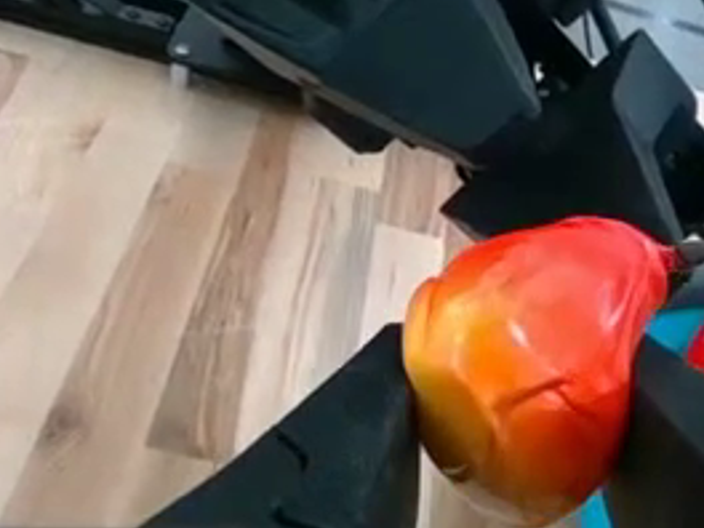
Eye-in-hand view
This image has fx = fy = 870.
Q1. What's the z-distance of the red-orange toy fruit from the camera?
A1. The camera is 3.3 inches from the red-orange toy fruit.

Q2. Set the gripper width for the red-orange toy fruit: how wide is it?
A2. 1.0 inches, roughly.

